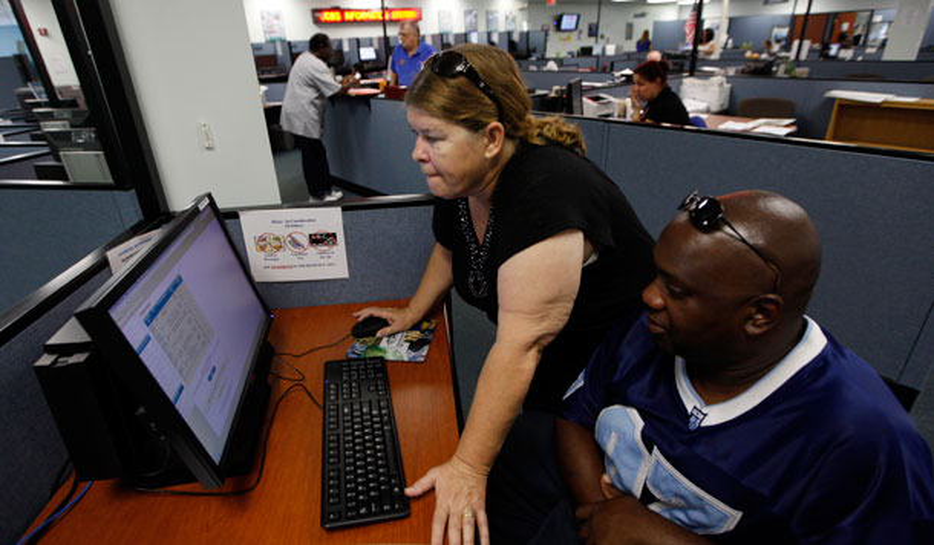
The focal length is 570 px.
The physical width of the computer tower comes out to ten centimetres.
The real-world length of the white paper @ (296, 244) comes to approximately twenty-seven centimetres.
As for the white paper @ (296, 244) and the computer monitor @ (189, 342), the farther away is the white paper.
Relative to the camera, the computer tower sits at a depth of eighty-nine centimetres.
